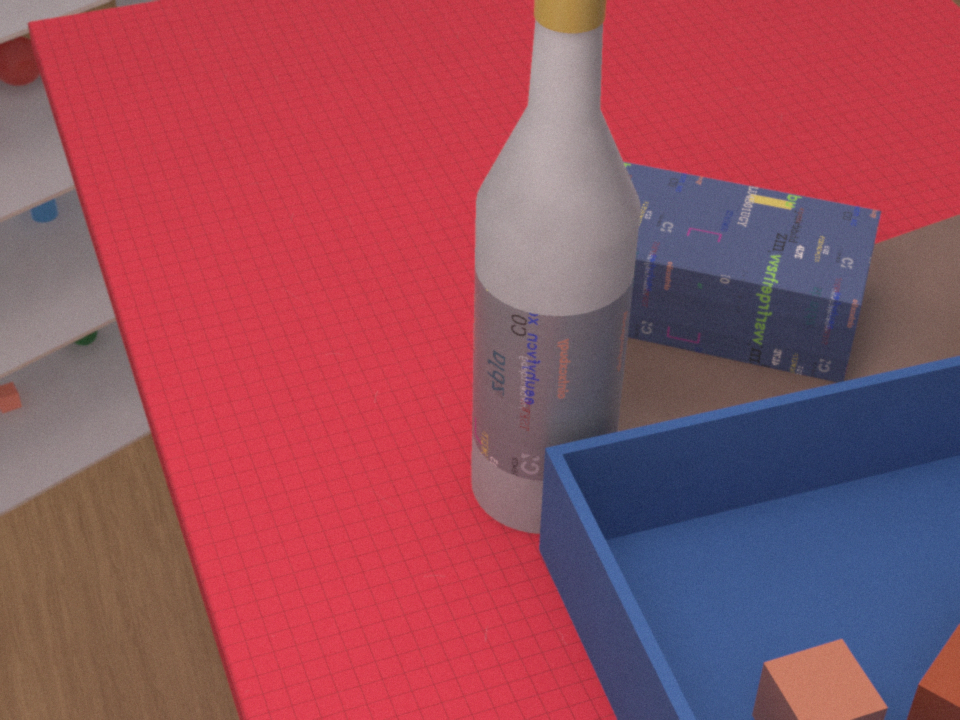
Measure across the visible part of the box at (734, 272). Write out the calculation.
Actual size ≈ 10.8 cm
Edge pixels: (718, 356), (752, 186)
Size in the image = √((752 - 718)² + (356 - 186)²) = 173 px
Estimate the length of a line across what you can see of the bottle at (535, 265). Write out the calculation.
Actual size ≈ 7.4 cm
Edge pixels: (475, 264), (634, 268)
Size in the image = √((634 - 475)² + (268 - 264)²) = 159 px
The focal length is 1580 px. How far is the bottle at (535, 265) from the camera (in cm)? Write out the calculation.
Distance from the camera = focal length · actual size / size in the image = 1580 · 7.4 / 159 = 73.5 cm
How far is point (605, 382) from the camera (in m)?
0.77
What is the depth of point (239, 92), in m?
1.14
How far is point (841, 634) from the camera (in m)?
0.78
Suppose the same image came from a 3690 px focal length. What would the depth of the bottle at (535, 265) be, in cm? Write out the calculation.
Distance from the camera = focal length · actual size / size in the image = 3690 · 7.4 / 159 = 171.7 cm
